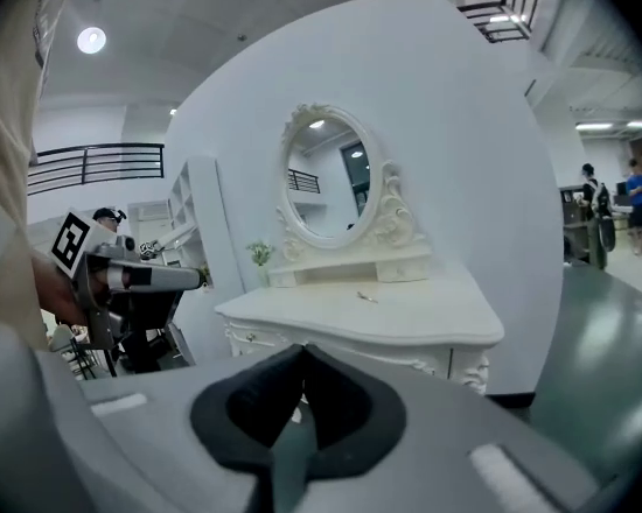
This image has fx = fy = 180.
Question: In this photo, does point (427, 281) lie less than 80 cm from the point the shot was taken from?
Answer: Yes.

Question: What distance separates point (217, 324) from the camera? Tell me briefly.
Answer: Somewhere near 122.2 cm.

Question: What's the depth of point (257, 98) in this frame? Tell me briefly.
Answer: The depth is 90.6 cm.

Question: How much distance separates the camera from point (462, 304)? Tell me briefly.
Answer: 35.2 cm from the camera.

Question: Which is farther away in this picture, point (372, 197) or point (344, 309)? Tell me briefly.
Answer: Point (372, 197) is further.

